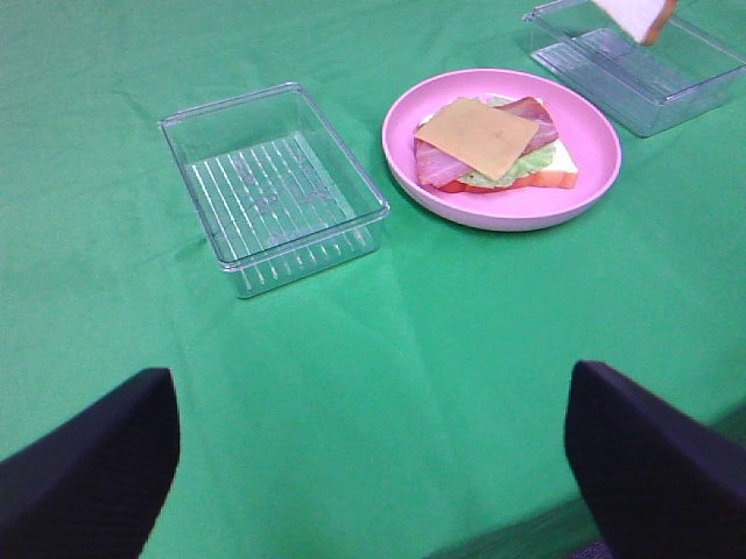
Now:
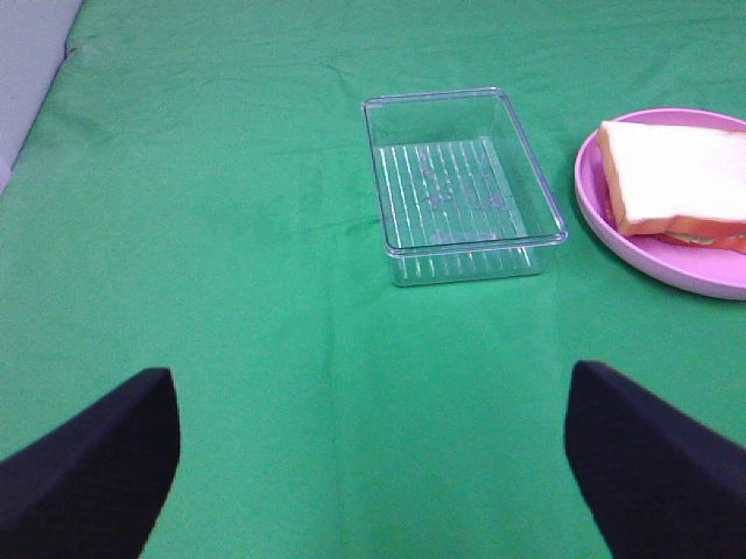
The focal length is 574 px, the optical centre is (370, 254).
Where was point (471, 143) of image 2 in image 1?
[283, 141]
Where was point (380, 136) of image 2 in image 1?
[189, 152]
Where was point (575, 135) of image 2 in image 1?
[377, 113]
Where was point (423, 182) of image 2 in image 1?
[245, 189]
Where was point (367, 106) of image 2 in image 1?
[165, 125]
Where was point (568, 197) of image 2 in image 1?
[384, 172]
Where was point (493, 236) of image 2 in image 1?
[325, 225]
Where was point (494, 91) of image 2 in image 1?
[291, 86]
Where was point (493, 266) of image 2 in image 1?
[332, 253]
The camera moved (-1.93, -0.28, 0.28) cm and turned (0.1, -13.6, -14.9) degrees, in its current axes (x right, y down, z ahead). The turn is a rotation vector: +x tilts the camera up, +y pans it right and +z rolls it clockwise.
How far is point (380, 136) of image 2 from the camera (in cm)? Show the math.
Same point in image 1: (189, 152)
Lens distortion: small
With the camera's turn undone = (189, 152) rotated by (-0.1, 13.6, 14.9) degrees = (360, 133)
Shift in x = 360 - 380 = -20 px
Pixels from centre = 360 - 370 = -10 px
Depth = (focal length · move right - pixels from centre · move ahead) / shift = (574 · (-1.93) - (-10) · 0.28) / (-20) = (-1107.82 - (-2.8)) / (-20) = -1105.02 / (-20) = 55.3 cm
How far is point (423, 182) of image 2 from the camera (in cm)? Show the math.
Same point in image 1: (245, 189)
Lens distortion: small
With the camera's turn undone = (245, 189) rotated by (-0.1, 13.6, 14.9) degrees = (402, 179)
Shift in x = 402 - 423 = -21 px
Pixels from centre = 402 - 370 = 32 px
Depth = (focal length · move right - pixels from centre · move ahead) / shift = (574 · (-1.93) - 32 · 0.28) / (-21) = (-1107.82 - 8.96) / (-21) = -1116.78 / (-21) = 53.2 cm
